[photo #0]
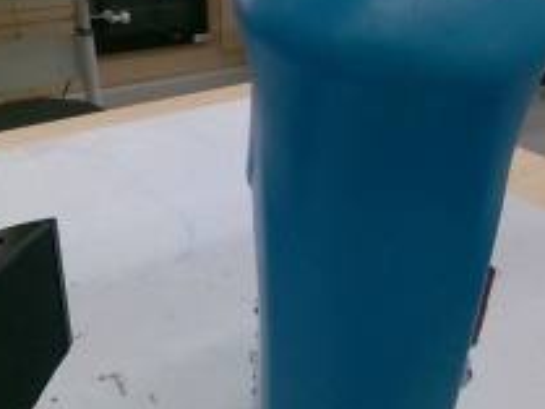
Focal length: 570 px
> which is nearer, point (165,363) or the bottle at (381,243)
the bottle at (381,243)
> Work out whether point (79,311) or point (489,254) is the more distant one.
point (79,311)
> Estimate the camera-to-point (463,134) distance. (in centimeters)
7.7 cm
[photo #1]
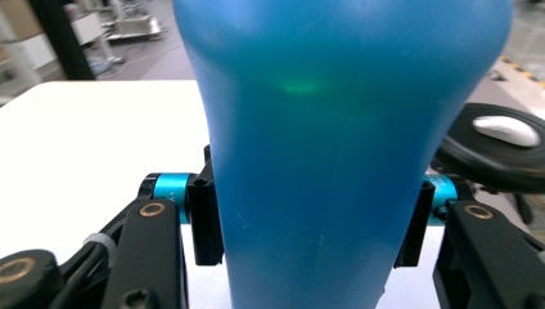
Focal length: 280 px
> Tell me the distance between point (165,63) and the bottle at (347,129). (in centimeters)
248.1 cm
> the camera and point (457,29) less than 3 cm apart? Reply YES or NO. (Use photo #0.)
NO
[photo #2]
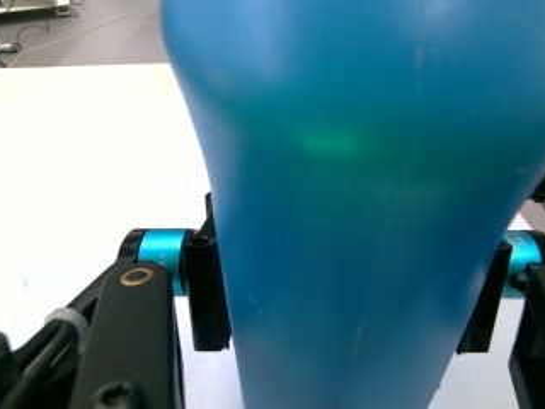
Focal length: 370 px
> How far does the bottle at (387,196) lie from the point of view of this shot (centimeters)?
5.2 cm
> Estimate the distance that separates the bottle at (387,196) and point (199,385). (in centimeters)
14.7 cm
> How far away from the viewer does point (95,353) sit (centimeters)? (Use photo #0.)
23.7 cm
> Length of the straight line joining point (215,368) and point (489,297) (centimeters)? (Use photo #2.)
12.9 cm
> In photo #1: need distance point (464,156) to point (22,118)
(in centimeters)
75.6 cm
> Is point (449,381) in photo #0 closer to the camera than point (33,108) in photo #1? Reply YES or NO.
YES
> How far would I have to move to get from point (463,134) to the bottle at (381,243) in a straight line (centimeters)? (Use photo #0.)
1.9 cm
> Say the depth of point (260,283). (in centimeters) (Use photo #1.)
7.9 cm
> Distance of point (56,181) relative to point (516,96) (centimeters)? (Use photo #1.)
250.3 cm
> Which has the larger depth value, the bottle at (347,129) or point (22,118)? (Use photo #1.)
point (22,118)
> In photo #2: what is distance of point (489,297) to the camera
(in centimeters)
8.2 cm
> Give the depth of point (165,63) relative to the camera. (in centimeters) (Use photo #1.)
225.0 cm
